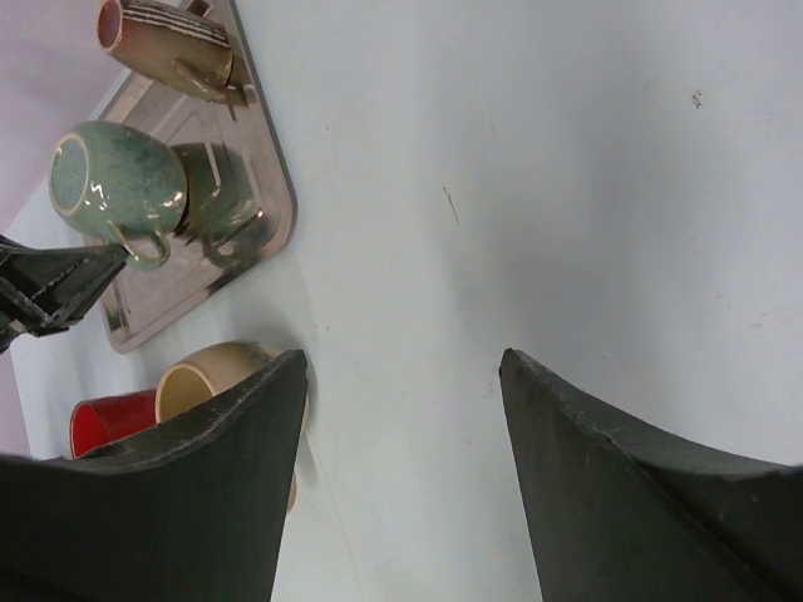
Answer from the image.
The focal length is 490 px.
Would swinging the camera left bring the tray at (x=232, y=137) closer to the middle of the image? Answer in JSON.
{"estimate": "yes"}
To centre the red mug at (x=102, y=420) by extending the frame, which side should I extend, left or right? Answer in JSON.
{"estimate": "left"}
